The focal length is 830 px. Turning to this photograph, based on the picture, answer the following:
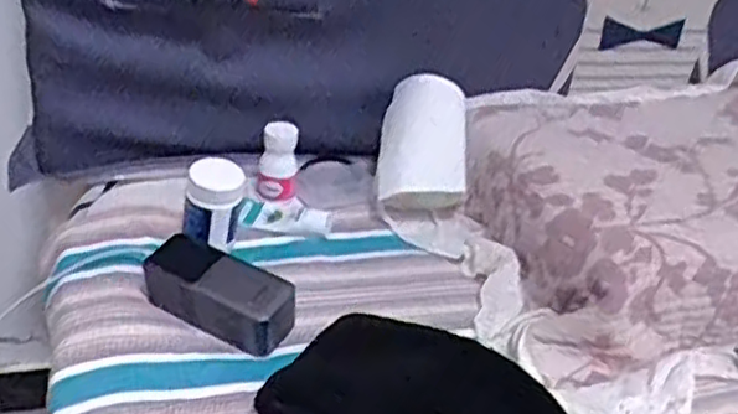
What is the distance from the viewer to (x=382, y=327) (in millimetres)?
678

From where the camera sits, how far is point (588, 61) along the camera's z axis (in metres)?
1.152

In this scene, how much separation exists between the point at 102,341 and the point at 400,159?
36.9 centimetres

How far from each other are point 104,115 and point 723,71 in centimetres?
89.6

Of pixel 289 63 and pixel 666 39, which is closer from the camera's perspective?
pixel 289 63

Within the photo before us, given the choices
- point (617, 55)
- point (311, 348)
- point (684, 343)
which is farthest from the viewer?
point (617, 55)

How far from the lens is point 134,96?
90.4 cm

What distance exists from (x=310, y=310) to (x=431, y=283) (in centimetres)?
13.2

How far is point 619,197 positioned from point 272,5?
410mm

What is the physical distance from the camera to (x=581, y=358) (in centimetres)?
72.0

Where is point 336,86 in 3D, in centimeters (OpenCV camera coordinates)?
(-4.0, -15.1, 103.8)

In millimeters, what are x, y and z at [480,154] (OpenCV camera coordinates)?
(122, -57, 908)

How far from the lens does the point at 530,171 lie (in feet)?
2.861

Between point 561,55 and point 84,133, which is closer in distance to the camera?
point 84,133

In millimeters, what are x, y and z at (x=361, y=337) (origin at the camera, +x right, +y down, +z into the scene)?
(-6, 104, 663)

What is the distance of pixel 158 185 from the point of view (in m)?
0.905

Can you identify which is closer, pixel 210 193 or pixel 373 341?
pixel 373 341

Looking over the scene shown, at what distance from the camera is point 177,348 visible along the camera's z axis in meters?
0.707

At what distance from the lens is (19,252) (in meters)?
1.209

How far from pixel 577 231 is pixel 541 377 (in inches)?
5.56

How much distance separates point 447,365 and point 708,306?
0.954 feet

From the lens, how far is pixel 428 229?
2.991ft

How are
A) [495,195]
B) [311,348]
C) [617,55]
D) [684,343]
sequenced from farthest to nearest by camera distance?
[617,55] → [495,195] → [684,343] → [311,348]
